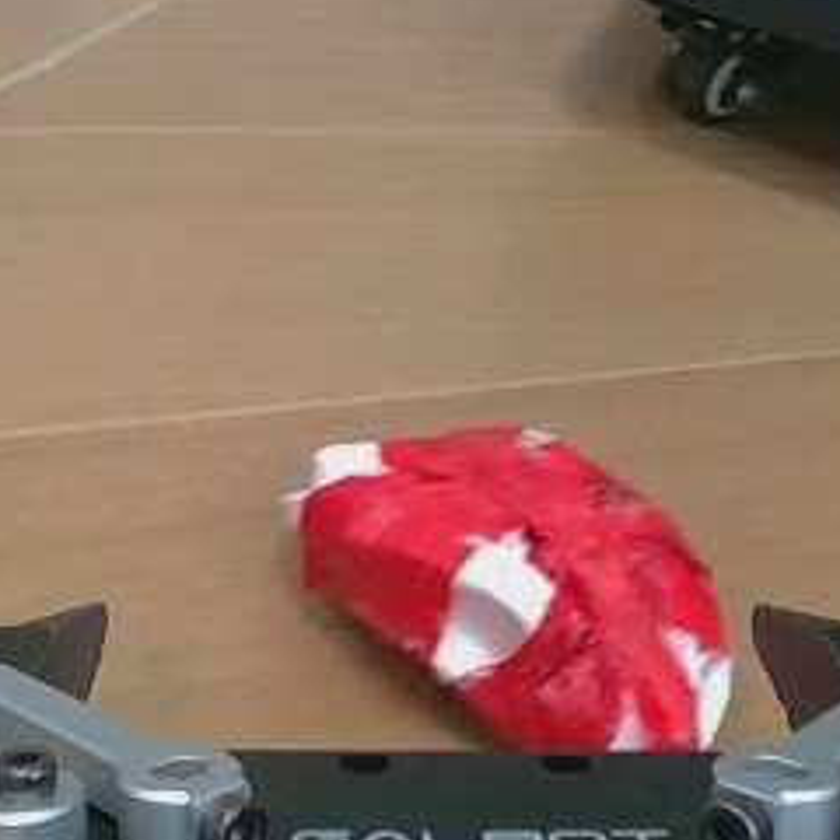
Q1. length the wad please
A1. 0.089 m

